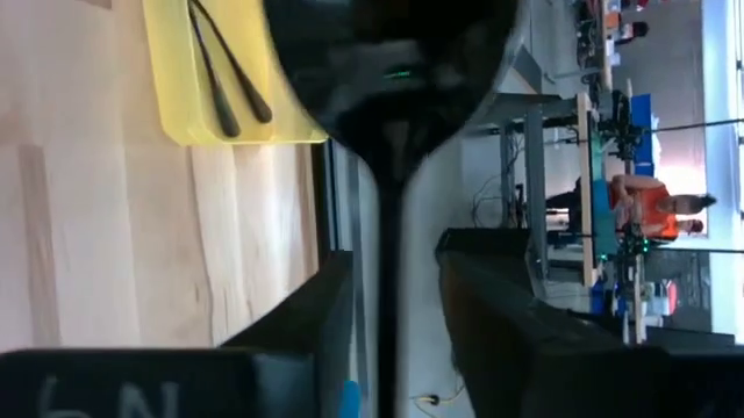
(1) what's the in-plane offset to the dark spoon at [390, 70] from the tool tip's line
(Unit: centimeters) Round it.
Solution: left: 0, up: 5
(2) Still short of the dark spoon at [390, 70] after the jaws advance 3.4 centimeters straight ahead? Reply YES or NO.
Solution: NO
